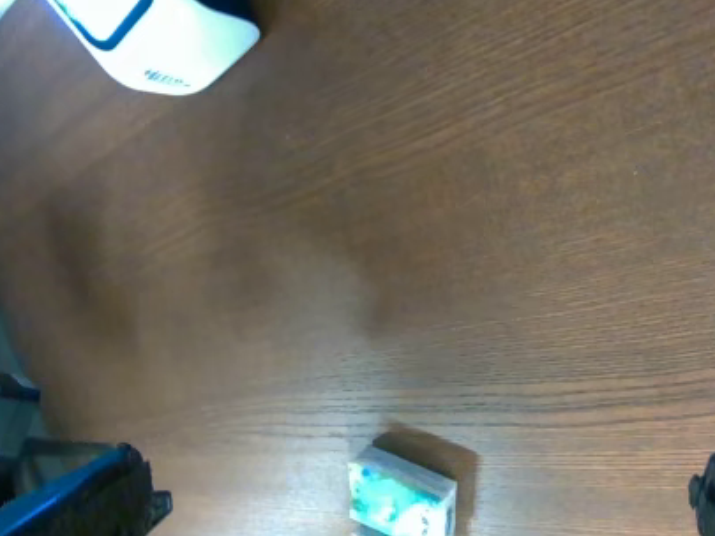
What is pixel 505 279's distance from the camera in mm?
315

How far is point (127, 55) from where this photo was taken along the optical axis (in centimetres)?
35.7

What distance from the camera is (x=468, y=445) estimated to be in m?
0.36

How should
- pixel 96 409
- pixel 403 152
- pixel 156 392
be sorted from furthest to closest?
pixel 96 409, pixel 156 392, pixel 403 152

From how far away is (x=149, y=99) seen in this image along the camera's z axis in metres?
0.46

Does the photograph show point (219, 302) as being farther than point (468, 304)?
Yes

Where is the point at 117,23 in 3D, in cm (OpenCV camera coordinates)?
(-13.6, -14.0, 34.4)

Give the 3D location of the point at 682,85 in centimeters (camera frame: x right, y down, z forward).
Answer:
(14.3, -8.1, 23.6)

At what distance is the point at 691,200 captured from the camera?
246 millimetres

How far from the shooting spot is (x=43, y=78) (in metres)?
0.53

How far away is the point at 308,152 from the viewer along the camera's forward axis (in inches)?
14.77

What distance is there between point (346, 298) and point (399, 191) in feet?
0.29

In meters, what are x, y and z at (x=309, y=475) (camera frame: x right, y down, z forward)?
(-0.037, 0.169, 0.471)

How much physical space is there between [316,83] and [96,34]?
13.1 cm

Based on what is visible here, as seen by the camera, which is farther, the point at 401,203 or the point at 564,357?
the point at 401,203

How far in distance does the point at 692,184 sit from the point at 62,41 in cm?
49.4

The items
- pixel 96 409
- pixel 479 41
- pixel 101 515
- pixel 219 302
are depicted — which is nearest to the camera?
pixel 101 515

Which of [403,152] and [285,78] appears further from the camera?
[285,78]

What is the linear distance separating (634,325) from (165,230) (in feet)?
1.22

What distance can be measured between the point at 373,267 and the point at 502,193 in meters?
0.10

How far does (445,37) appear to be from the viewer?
11.69 inches

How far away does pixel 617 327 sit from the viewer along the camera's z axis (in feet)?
0.93

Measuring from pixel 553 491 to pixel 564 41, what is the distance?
0.838 ft
